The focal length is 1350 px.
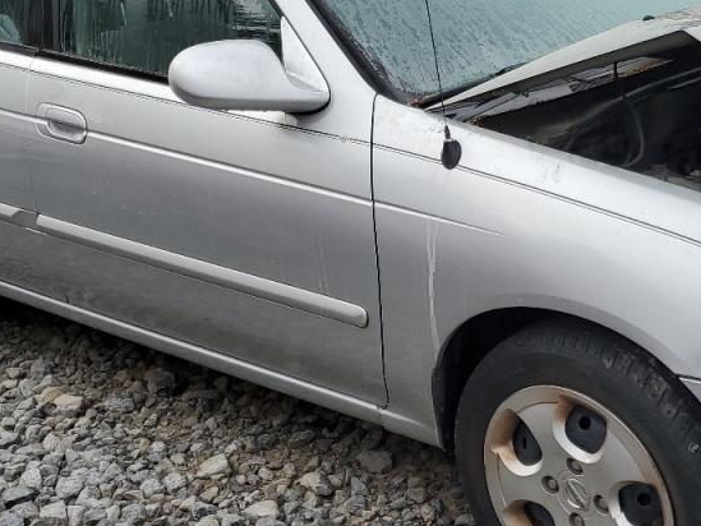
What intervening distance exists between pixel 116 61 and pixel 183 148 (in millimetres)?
404

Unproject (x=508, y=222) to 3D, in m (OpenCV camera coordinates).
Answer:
(0.34, -0.09, 2.86)

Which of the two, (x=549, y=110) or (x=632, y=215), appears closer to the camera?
(x=632, y=215)

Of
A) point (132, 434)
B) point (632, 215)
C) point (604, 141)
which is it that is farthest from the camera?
point (132, 434)

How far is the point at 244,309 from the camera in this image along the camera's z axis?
11.6 ft

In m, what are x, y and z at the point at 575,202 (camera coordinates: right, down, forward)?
(0.47, -0.13, 2.78)

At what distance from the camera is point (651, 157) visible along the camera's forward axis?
10.6 feet

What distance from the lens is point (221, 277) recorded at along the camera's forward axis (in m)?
3.54

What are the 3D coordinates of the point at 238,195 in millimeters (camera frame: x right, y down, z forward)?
(-275, -167, 3404)

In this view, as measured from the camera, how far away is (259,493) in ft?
12.4

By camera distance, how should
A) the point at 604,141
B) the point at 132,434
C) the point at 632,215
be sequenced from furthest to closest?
1. the point at 132,434
2. the point at 604,141
3. the point at 632,215

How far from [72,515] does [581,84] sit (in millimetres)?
1794

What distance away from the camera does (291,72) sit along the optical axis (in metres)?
3.26

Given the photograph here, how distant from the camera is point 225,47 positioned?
316 cm

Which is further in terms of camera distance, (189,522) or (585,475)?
(189,522)

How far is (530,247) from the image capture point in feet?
9.21

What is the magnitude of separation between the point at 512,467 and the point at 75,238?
60.9 inches

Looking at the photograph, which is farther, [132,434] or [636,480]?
[132,434]

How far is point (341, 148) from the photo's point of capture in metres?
3.17

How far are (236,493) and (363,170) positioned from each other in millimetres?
1122

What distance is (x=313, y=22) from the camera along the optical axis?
3.29m

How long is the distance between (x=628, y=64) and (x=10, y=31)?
185cm

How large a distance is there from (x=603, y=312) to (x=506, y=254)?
27 cm
